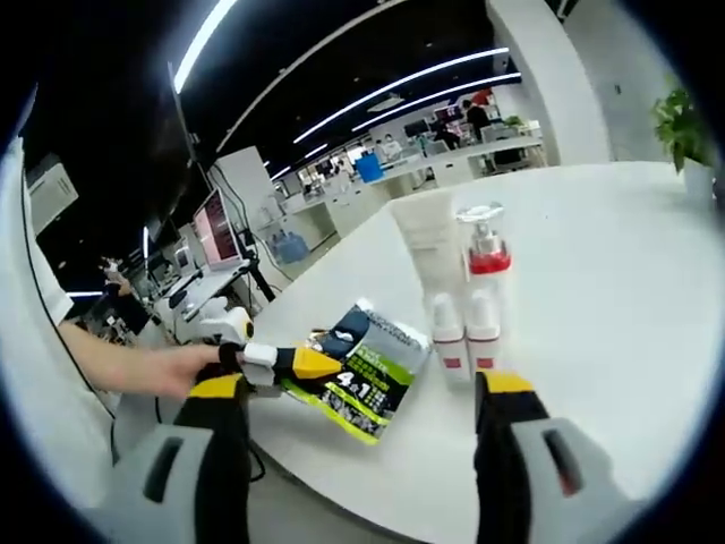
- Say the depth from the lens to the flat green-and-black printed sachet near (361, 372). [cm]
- About 22.6 cm from the camera.
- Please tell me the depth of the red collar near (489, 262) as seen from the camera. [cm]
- It's 17.1 cm away.
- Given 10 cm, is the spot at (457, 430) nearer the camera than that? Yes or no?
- No.
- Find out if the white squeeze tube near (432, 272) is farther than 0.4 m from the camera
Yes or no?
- No.
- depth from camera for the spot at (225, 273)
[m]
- 0.652 m from the camera.
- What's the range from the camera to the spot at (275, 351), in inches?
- About 8.5 in.
